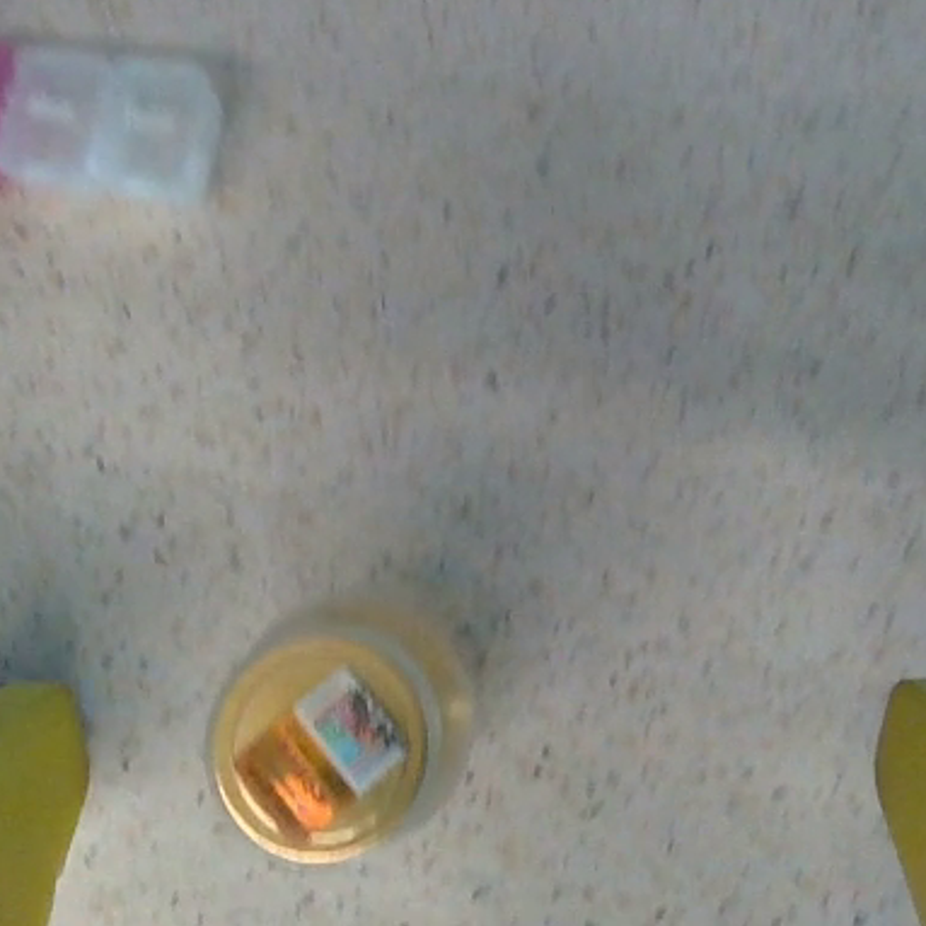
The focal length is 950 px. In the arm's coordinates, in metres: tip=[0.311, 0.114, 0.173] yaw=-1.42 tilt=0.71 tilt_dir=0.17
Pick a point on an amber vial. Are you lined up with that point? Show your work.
Amber vial: pixel (342, 731)
Spot straight below the gripper: (492, 664)
Offset right in the image ≈ -0.024 m
Offset up in the image ≈ -0.007 m
Image right, in the arm's axes = (cos(yaw), sin(yaw)) = (cos(-1.42), sin(-1.42)) = (0.150, -0.989)
Image up, in the arm's axes = (-sin(yaw), cos(yaw)) = (0.989, 0.150)
Move = offset right · image right + offset up · image up = -0.024 · (0.150, -0.989) + (-0.007) · (0.989, 0.150) = (-0.011, 0.023) m
Target = tip + move = (0.311, 0.114) + (-0.011, 0.023) = (0.300, 0.137) m
Distance to move = √((-0.011)² + 0.023²) = 0.025 m
Lined up (within 0.02 m)? 0.025 ≥ 0.02, so no
